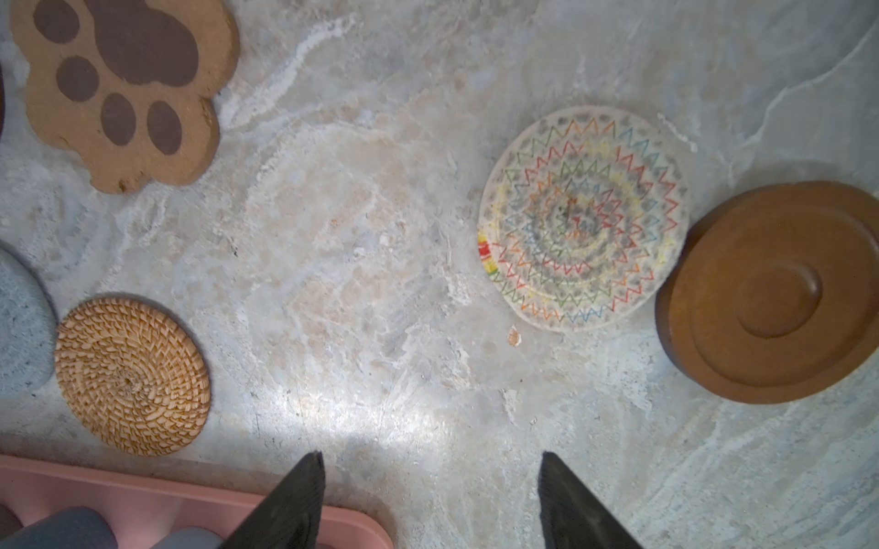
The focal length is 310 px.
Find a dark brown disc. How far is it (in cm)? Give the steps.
Position in the image: (767, 300)
Edges: (767, 187), (767, 403)
Size in pixels = 403 - 187 = 216 px
True size ≈ 10.9 cm
Distance = focal length × true size / size in pixels = 310 × 10.9 / 216 = 15.6 cm
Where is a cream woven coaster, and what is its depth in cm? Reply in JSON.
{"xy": [129, 364], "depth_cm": 20.2}
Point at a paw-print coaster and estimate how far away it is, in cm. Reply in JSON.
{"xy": [132, 63], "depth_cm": 16.1}
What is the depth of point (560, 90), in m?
0.155
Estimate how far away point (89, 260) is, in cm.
19.3
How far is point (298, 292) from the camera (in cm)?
18.7
